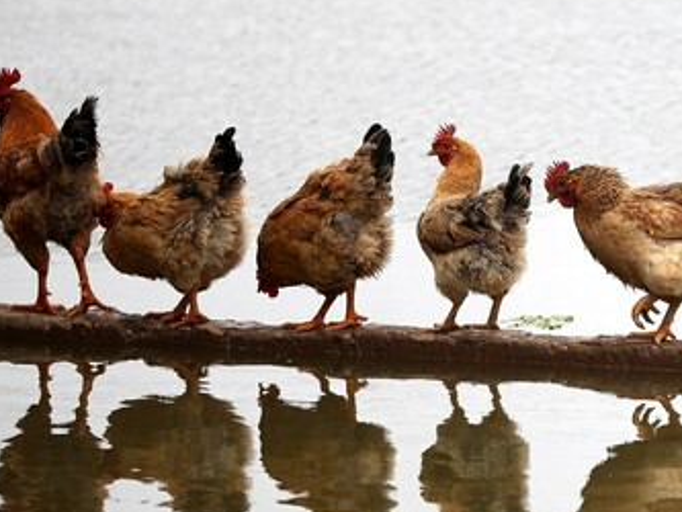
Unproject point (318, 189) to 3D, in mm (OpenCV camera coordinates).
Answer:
(-125, -370, 11861)

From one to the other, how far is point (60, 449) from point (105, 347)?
73.5 inches

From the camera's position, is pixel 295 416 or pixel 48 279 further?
pixel 48 279

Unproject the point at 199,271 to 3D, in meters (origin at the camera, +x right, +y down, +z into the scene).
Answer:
(-0.78, 0.08, 11.84)

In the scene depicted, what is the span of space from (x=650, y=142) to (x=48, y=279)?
650 cm

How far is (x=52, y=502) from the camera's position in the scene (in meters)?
9.57

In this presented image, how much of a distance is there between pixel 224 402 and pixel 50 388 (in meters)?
0.99

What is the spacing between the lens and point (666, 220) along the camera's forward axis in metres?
11.3

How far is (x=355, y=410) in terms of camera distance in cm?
1118

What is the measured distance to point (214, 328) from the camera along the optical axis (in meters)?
12.1

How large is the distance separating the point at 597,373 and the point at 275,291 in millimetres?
1955

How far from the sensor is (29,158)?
1220 centimetres

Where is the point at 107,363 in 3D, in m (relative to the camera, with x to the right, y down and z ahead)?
(-1.32, 0.61, 12.12)

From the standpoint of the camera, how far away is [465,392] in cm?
1144

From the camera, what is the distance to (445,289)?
11.8m

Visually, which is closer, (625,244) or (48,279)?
(625,244)

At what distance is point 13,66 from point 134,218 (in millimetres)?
9892

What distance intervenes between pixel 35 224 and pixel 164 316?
2.95ft

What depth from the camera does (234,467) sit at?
10198 mm

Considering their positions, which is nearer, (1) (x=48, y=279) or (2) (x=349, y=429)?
(2) (x=349, y=429)

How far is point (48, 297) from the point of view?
12423 millimetres
